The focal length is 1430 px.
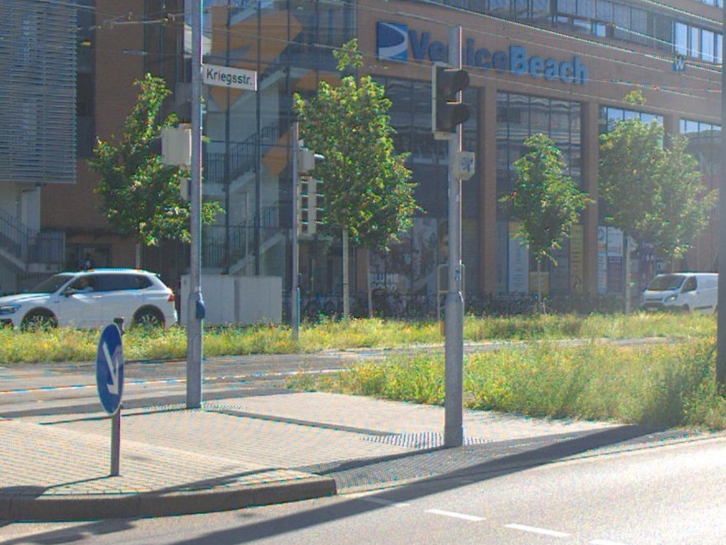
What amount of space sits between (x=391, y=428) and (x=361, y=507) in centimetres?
408

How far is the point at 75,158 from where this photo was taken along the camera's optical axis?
51.1 metres

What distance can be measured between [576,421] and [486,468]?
3439 millimetres

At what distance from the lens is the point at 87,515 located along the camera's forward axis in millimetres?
8983

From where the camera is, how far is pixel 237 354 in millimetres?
27824

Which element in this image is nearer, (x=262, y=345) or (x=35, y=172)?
(x=262, y=345)

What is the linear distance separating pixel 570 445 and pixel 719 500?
105 inches

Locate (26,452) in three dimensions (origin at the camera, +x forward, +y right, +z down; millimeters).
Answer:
(10793, -2473, 1268)

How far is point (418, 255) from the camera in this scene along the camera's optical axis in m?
67.0

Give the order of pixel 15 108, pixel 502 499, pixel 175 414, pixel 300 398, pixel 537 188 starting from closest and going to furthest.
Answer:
pixel 502 499
pixel 175 414
pixel 300 398
pixel 15 108
pixel 537 188

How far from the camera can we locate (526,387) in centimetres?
1530

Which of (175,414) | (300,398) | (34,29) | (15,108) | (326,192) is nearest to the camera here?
(175,414)

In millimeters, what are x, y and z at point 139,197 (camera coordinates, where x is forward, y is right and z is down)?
(43652, -6704, -2143)

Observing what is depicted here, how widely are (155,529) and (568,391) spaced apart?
7.34 metres

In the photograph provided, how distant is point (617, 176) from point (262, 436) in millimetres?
31082

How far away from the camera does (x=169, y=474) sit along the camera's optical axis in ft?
32.4

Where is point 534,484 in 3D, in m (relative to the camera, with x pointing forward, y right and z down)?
(10.41, 1.25, 1.47)

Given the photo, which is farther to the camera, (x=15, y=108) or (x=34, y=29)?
(x=34, y=29)

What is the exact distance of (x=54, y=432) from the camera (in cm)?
1213

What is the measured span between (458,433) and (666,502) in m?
3.06

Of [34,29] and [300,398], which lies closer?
[300,398]

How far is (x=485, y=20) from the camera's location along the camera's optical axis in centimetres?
6920

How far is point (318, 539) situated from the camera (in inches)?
323
